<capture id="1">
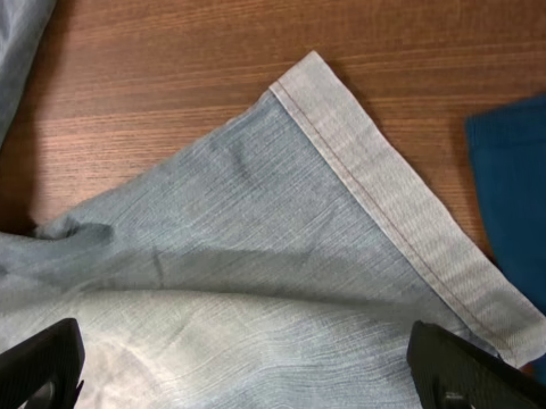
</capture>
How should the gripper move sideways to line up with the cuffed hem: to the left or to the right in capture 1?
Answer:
Right
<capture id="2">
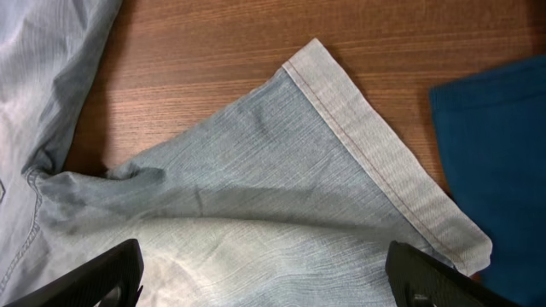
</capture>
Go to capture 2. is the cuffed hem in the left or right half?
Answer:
Right
